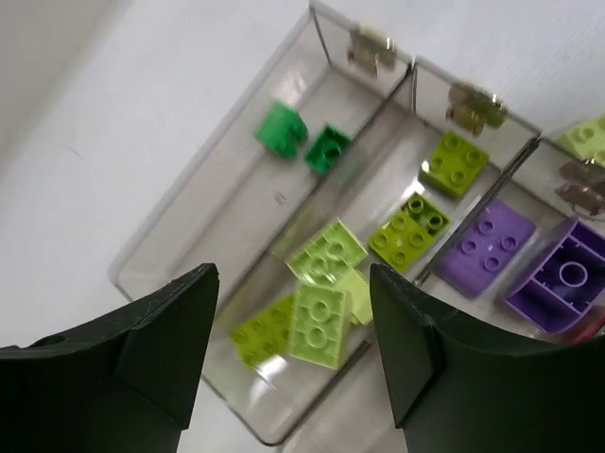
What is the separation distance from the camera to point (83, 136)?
347 mm

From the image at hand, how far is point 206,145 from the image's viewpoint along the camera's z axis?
31.0cm

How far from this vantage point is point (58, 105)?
0.36 metres

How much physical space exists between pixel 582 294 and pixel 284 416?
0.668 ft

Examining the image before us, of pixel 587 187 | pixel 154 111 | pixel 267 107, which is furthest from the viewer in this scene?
pixel 154 111

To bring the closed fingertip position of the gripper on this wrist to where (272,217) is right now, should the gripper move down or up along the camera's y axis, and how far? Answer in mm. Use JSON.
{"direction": "up", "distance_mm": 27}

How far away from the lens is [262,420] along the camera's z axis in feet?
0.88

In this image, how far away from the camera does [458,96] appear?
0.21 m

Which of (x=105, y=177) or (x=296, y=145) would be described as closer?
(x=296, y=145)

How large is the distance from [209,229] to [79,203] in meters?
0.14

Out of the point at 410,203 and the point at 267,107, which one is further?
the point at 267,107

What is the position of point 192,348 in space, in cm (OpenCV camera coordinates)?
(-3.7, 3.8, 12.0)

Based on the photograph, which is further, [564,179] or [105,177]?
[105,177]

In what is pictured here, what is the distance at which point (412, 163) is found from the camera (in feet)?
0.86

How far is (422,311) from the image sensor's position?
0.302 feet

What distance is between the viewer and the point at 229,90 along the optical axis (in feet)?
1.02

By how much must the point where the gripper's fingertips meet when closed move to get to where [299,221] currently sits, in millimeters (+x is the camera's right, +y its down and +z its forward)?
(2, -23, 77)

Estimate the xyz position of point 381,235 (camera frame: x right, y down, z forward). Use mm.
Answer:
(50, 2, 241)

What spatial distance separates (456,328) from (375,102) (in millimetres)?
229

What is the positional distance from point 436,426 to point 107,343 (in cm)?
6.8

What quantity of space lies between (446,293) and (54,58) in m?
0.40

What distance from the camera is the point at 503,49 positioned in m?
0.26

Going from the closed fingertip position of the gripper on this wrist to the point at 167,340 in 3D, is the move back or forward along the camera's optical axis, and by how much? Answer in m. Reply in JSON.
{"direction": "back", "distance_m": 0.050}

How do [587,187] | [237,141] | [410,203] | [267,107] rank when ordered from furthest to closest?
[237,141], [267,107], [410,203], [587,187]

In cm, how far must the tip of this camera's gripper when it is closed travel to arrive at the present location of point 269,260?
8.5

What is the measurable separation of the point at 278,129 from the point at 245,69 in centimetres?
8.9

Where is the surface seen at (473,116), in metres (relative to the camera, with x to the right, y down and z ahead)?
(0.099, -0.068, 0.217)
